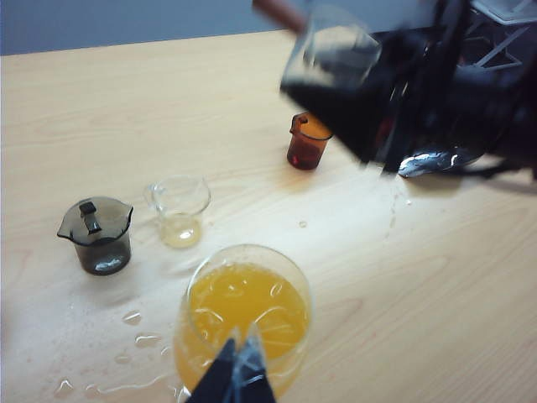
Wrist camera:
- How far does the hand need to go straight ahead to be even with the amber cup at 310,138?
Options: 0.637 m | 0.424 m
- 0.424 m
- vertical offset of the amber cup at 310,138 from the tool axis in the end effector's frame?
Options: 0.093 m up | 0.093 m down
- 0.093 m down
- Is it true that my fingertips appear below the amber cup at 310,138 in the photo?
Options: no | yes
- yes
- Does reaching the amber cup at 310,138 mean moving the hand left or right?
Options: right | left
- right
